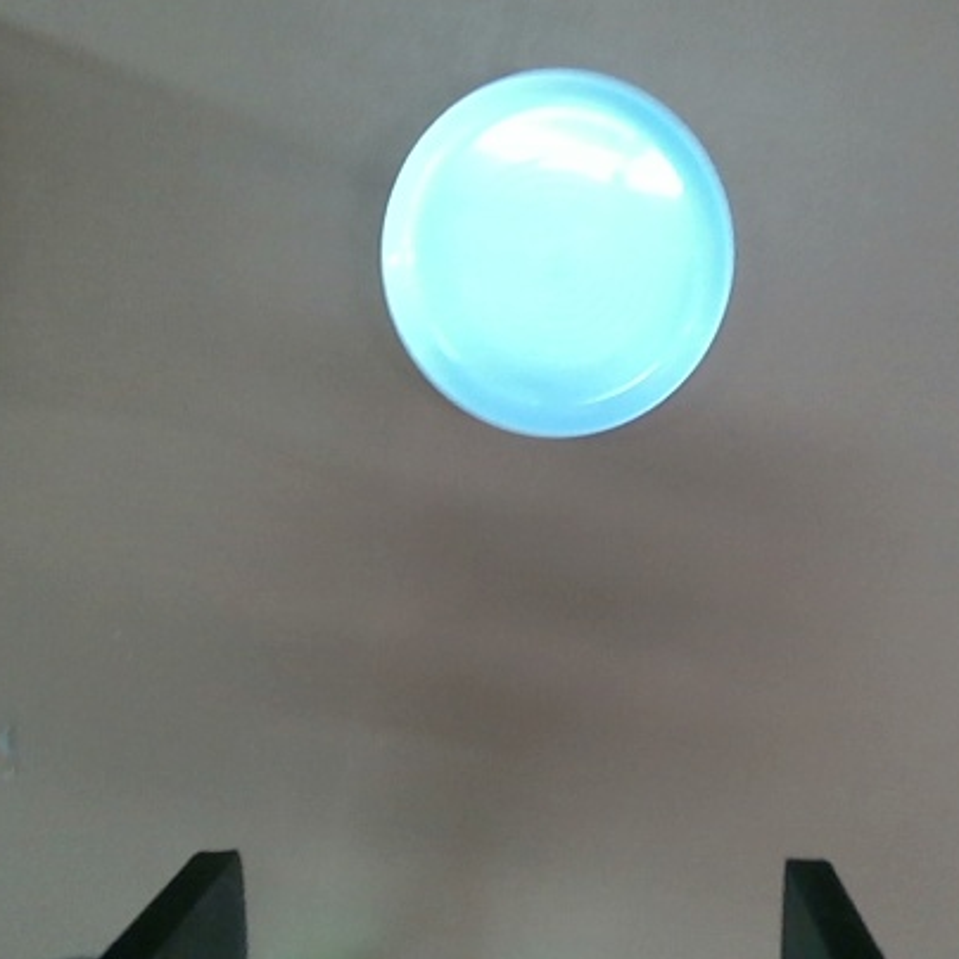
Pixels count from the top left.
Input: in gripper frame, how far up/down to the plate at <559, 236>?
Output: Up 18.8 cm.
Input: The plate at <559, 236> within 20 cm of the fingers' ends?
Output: No.
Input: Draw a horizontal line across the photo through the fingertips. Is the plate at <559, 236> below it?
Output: No.
